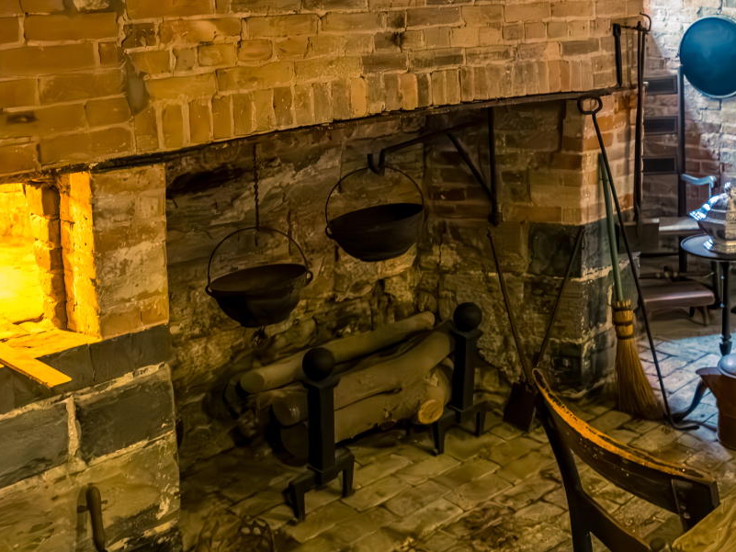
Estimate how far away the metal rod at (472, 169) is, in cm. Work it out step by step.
Edge pixels: (450, 133), (497, 209)
True span ≈ 41.7 cm
Apparent span = √((497 − 450)² + (209 − 133)²) = 89 px
Focal length ≈ 990 px
Depth = focal length × true span / apparent span = 990 × 41.7 / 89 = 463.9 cm
